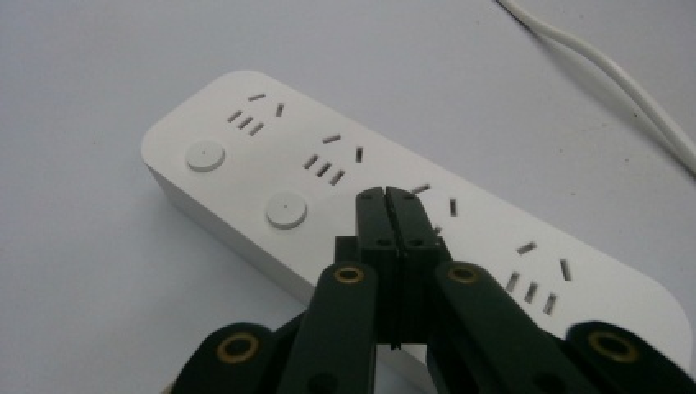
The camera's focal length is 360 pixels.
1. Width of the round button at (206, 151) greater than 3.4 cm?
No.
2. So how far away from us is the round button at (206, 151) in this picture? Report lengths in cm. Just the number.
14.0
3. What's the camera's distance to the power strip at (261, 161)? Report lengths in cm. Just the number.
14.0
